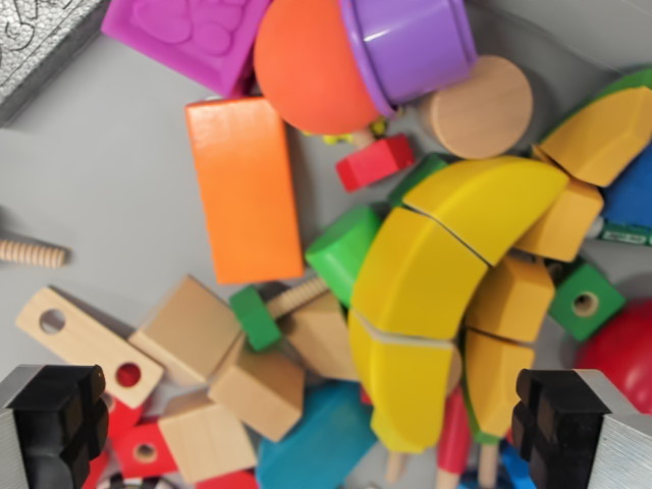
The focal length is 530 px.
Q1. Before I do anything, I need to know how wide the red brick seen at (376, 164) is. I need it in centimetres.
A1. about 1.6 centimetres

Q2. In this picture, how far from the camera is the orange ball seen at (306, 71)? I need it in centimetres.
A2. about 19.2 centimetres

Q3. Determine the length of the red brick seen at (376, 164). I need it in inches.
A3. about 1.4 inches

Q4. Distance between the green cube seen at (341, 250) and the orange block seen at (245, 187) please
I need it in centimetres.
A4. about 5.5 centimetres

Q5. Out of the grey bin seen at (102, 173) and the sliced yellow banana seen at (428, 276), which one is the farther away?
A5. the grey bin

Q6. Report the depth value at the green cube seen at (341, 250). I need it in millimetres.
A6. about 242 millimetres

